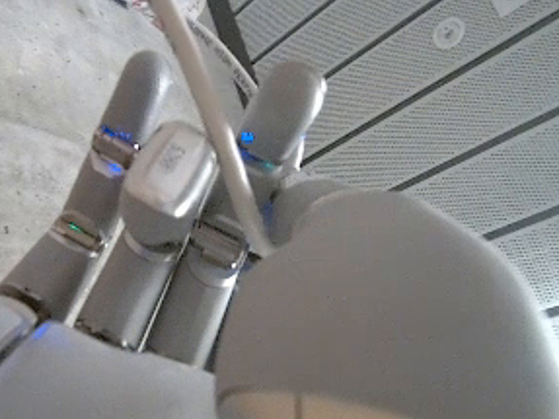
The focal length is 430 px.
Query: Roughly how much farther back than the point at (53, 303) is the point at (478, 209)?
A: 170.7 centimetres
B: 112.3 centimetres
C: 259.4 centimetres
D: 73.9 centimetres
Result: B
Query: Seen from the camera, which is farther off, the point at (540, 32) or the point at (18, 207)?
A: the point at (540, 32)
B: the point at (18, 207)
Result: A
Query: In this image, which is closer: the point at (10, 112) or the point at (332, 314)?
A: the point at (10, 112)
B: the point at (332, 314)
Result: B
